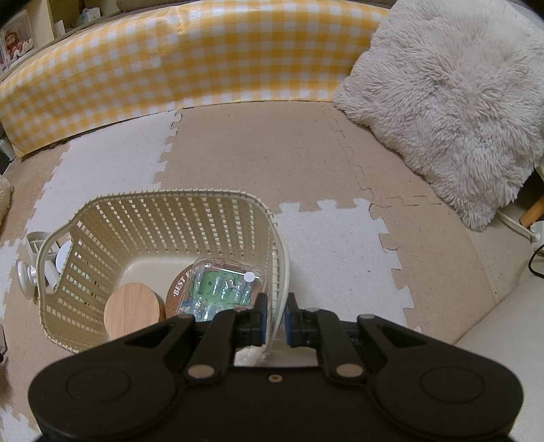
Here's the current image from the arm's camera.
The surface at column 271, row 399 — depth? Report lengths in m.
0.045 m from the camera.
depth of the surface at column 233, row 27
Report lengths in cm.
Roughly 30.1 cm.
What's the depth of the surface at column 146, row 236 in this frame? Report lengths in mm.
Its depth is about 234 mm.
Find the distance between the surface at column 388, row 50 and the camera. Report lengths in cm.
It's about 29.2 cm away.
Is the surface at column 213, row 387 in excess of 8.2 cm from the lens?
No.
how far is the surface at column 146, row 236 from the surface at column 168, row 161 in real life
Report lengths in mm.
Approximately 170 mm.
